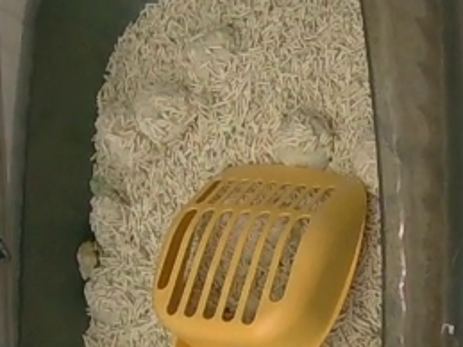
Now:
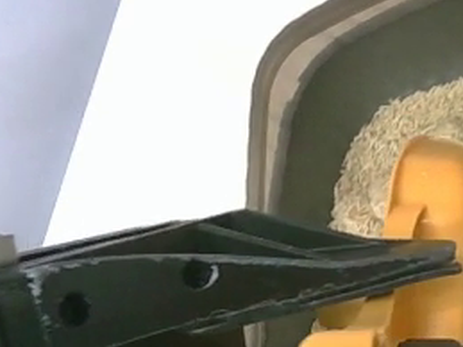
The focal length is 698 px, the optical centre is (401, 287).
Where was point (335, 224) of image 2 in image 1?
[97, 139]
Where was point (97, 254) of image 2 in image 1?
out of view
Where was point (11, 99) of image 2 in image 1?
out of view
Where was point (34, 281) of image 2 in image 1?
moved
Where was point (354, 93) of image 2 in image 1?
out of view
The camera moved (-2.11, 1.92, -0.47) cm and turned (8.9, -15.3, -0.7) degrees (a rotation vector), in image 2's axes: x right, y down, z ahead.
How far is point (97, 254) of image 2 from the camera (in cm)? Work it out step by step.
In image 1: out of view, so can't triangulate
Depth ≈ 16.6 cm
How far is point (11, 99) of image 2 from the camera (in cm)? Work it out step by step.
In image 1: out of view, so can't triangulate
Depth ≈ 75.0 cm
